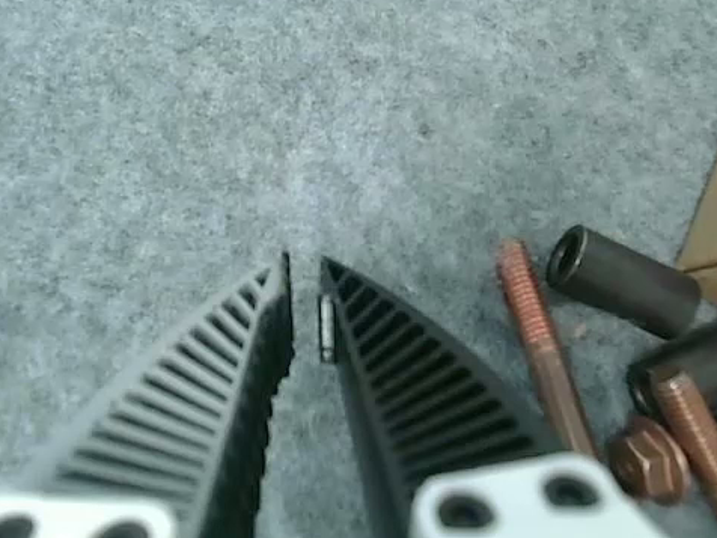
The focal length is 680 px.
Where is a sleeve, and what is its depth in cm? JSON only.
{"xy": [622, 282], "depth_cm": 16.1}
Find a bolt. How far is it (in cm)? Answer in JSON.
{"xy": [536, 339], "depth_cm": 16.0}
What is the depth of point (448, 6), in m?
0.196
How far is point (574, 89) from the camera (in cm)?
19.5
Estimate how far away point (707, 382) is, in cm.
15.8
